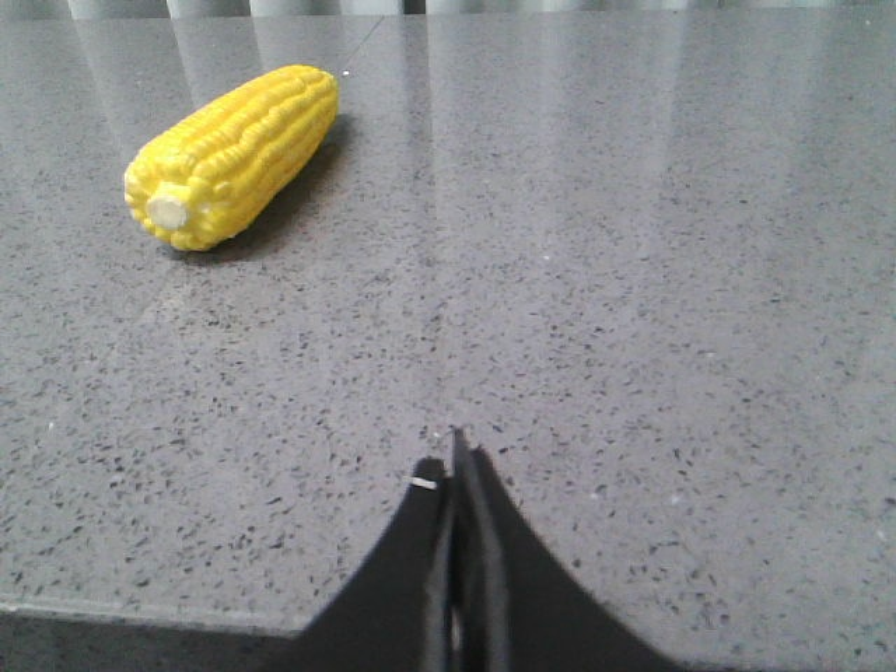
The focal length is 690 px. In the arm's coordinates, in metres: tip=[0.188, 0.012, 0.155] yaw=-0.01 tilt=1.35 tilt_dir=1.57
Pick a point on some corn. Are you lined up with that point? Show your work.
Corn: pixel (203, 178)
Going straight down, the gripper lands at: (475, 664)
Offset right in the picture ≈ -0.095 m
Offset up in the picture ≈ 0.169 m
Picture right, in the arm's axes = (cos(yaw), sin(yaw)) = (cos(-0.01), sin(-0.01)) = (1.000, -0.010)
Picture up, in the arm's axes = (-sin(yaw), cos(yaw)) = (0.010, 1.000)
Move = offset right × picture right + offset up × picture up = -0.095 × (1.000, -0.010) + 0.169 × (0.010, 1.000) = (-0.093, 0.170) m
New position = tip + move = (0.188, 0.012) + (-0.093, 0.170) = (0.095, 0.182) m
Length of the move = √((-0.093)² + 0.170²) = 0.194 m
Lined up (within 0.02 m)? 0.194 ≥ 0.02, so no
